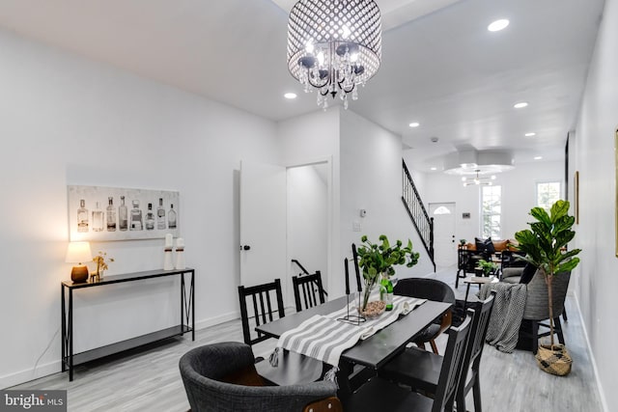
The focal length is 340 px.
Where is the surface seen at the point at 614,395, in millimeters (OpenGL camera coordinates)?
(1855, -1149, -2037)

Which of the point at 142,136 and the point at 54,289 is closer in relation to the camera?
the point at 54,289

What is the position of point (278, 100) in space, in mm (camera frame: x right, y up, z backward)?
(-393, 1360, -4336)

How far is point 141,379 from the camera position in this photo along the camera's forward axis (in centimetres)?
284

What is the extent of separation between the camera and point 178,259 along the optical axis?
373 centimetres

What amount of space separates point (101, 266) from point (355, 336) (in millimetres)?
2592

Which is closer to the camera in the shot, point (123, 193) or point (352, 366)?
point (352, 366)

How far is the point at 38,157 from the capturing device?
116 inches

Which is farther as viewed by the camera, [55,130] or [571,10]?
[55,130]

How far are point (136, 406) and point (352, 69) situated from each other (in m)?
2.80

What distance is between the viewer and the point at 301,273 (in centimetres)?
552

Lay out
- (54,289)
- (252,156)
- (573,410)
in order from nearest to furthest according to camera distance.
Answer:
(573,410) < (54,289) < (252,156)

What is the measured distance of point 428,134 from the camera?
609 cm

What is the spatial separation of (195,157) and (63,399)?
2648mm

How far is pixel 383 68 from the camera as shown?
3.41 meters

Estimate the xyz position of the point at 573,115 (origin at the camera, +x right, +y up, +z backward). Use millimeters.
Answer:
(3845, 1322, -4887)

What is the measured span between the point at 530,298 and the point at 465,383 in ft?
6.94

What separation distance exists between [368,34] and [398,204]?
449cm

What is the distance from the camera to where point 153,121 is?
375 cm

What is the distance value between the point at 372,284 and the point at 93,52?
10.7ft

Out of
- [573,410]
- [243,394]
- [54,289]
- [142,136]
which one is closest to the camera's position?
[243,394]

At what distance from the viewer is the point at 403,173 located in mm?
7160

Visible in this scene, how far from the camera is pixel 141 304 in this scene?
360 centimetres
